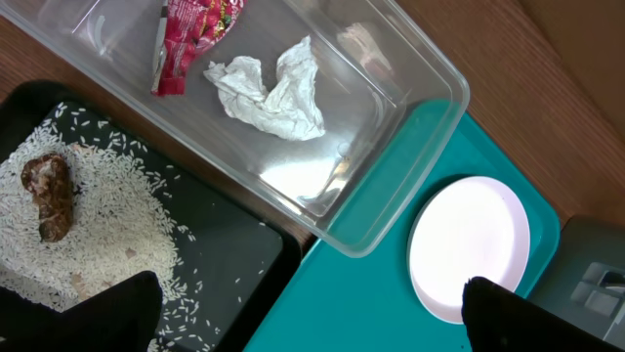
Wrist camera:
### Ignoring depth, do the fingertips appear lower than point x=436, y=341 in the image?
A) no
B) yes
A

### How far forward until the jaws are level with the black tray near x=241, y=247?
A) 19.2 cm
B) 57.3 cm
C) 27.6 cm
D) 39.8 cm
A

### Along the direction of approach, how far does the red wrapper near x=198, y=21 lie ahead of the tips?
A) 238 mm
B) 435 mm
A

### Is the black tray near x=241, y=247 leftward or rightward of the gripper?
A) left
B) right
A

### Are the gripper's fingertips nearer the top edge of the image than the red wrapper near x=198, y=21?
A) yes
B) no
B

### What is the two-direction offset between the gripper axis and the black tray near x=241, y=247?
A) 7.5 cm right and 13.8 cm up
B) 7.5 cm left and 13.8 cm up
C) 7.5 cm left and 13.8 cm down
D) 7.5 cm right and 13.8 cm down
C

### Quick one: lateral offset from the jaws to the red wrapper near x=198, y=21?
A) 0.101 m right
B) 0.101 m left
B

